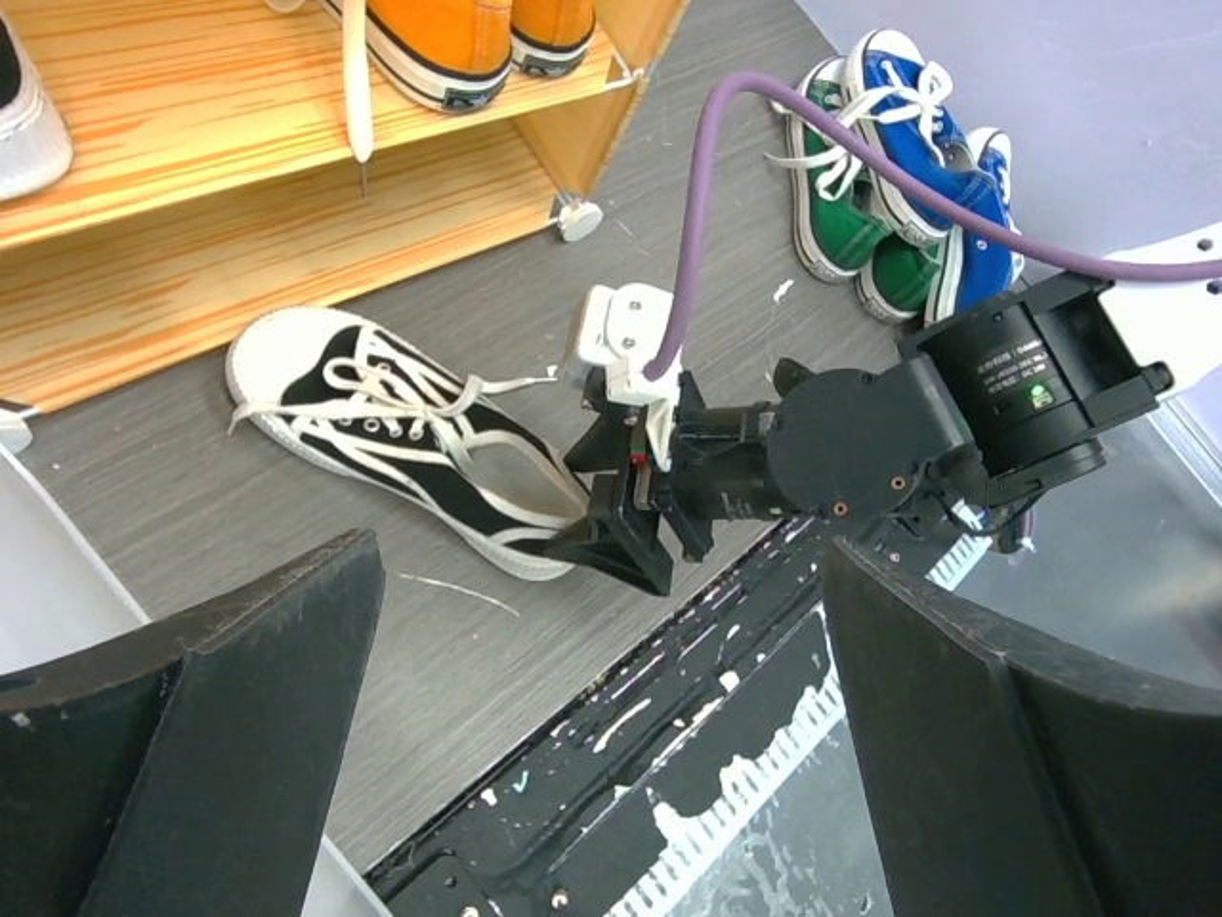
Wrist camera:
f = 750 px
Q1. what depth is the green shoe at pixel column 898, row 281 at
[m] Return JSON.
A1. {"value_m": 0.653}

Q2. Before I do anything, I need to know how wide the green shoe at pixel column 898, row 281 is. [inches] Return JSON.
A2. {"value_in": 2.3}

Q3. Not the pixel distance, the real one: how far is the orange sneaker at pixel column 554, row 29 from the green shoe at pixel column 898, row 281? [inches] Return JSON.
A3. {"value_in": 15.1}

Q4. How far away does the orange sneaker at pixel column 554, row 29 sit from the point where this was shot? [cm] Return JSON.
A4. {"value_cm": 40.4}

